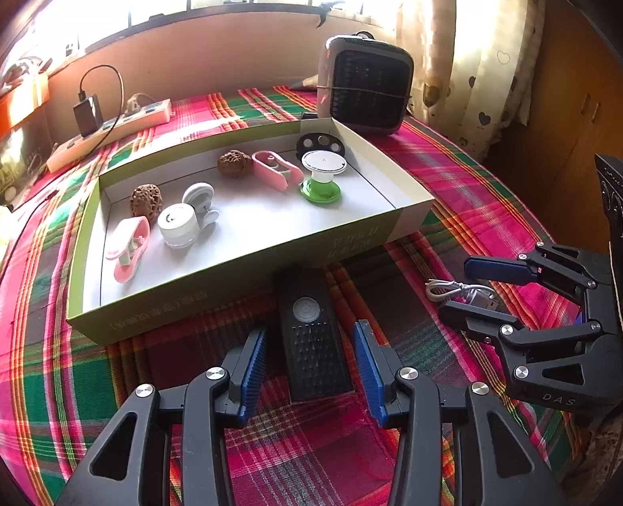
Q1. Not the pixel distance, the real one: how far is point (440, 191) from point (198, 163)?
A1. Around 245 mm

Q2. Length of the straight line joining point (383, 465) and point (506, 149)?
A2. Around 1072 mm

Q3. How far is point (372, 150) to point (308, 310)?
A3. Around 155 mm

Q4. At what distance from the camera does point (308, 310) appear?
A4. Around 115 mm

